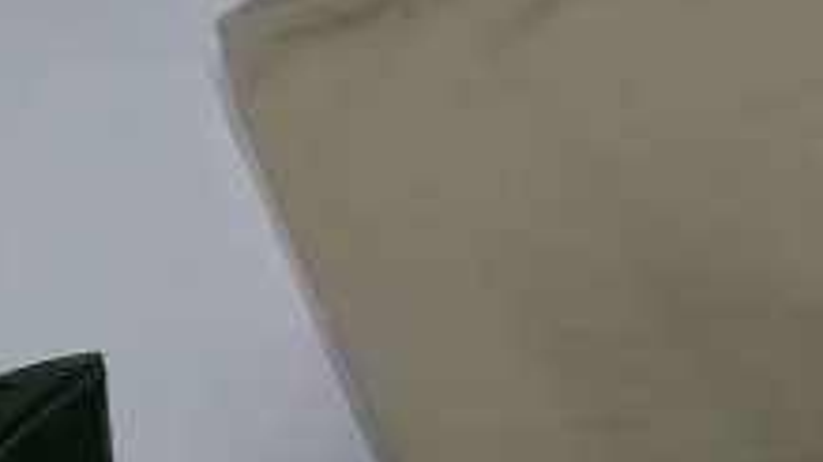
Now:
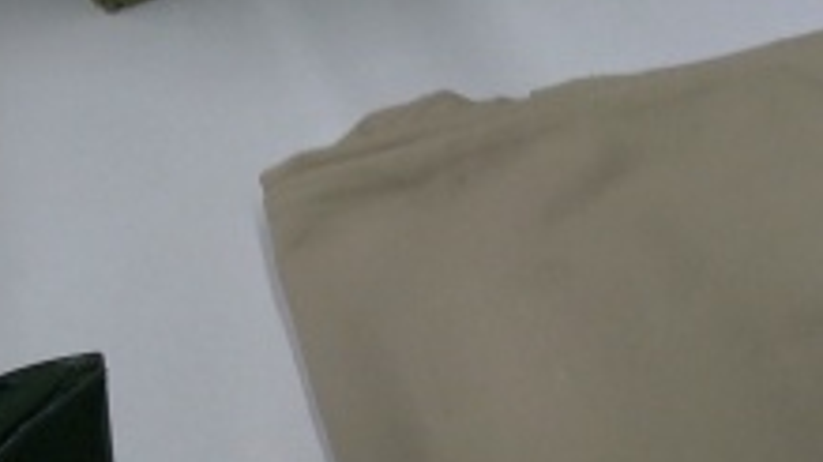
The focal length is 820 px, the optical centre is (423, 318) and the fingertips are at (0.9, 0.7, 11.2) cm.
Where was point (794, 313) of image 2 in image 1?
[727, 110]
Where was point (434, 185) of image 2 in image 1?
[384, 20]
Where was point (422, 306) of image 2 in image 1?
[379, 125]
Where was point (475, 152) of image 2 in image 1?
out of view
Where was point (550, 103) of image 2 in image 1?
out of view
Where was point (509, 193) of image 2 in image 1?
[456, 20]
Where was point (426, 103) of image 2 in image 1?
out of view
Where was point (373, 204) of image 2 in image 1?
[327, 36]
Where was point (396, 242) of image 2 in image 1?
[351, 70]
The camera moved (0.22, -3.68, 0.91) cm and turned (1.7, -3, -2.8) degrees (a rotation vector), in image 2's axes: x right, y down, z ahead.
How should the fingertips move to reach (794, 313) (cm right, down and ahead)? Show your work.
Match in image 1: (727, 110)
Lens distortion: small
Corrected for the turn = (727, 110) rotated by (-1.7, 3, 2.8) degrees = (784, 148)
Parallax in y = 148 - 313 = -165 px
Pixels from centre = 148 - 318 = -170 px
Depth = (focal length * move down - pixels from centre * move ahead) / parallax = (820 * (-3.68) - (-170) * 0.91) / (-165) = (-3017.6 - (-154.7)) / (-165) = -2862.9 / (-165) = 17.4 cm
Right of the camera = (x - centre x) * depth / focal length = (794 - 423) * 17.4 / 820 = 7.9 cm
Down from the camera = (y - centre y) * depth / focal length = (313 - 318) * 17.4 / 820 = -0.1 cm
From the fingertips = (right, down, depth) - fingertips = (7.9, -0.1, 17.4) - (0.9, 0.7, 11.2) = (7.0, -0.8, 6.2) cm
Between the fingers? no
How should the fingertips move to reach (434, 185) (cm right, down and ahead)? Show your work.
Match in image 1: (384, 20)
Lens distortion: small
Corrected for the turn = (384, 20) rotated by (-1.7, 3, 2.8) degrees = (441, 47)
Parallax in y = 47 - 185 = -138 px
Pixels from centre = 47 - 318 = -271 px
Depth = (focal length * move down - pixels from centre * move ahead) / parallax = (820 * (-3.68) - (-271) * 0.91) / (-138) = (-3017.6 - (-246.61)) / (-138) = -2770.99 / (-138) = 20.1 cm
Right of the camera = (x - centre x) * depth / focal length = (434 - 423) * 20.1 / 820 = 0.3 cm
Down from the camera = (y - centre y) * depth / focal length = (185 - 318) * 20.1 / 820 = -3.3 cm
From the fingertips = (right, down, depth) - fingertips = (0.3, -3.3, 20.1) - (0.9, 0.7, 11.2) = (-0.6, -4.0, 8.9) cm
Between the fingers? no
